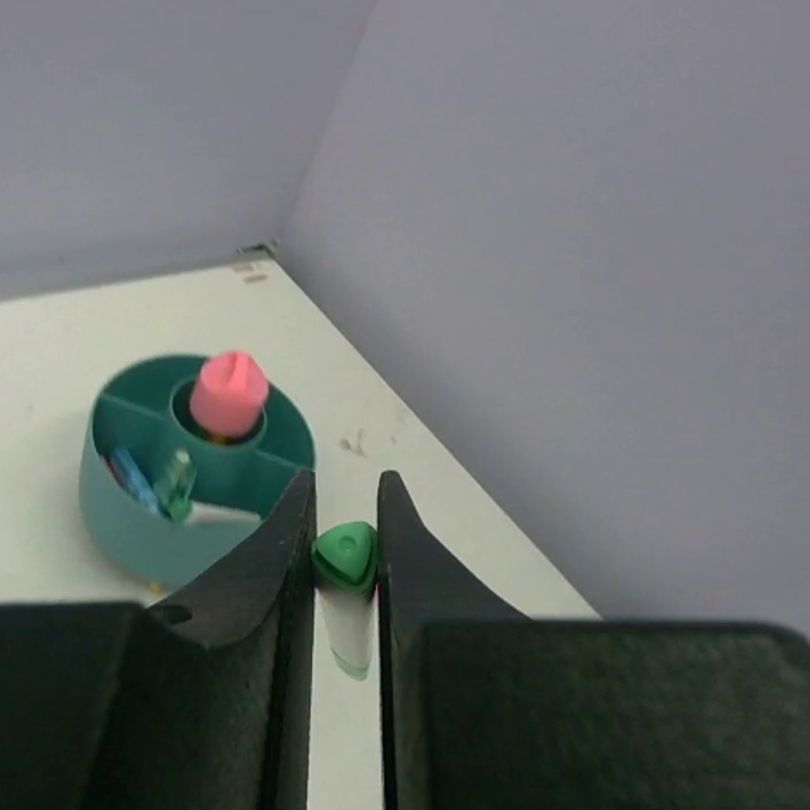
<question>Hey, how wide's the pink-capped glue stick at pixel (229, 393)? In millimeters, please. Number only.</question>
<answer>42</answer>
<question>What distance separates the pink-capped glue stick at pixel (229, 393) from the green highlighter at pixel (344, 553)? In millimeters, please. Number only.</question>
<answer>289</answer>
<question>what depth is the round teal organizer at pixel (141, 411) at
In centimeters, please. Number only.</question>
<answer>43.4</answer>
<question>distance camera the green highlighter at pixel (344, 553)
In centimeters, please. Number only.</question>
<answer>11.9</answer>
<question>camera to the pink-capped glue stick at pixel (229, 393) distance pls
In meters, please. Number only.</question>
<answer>0.394</answer>
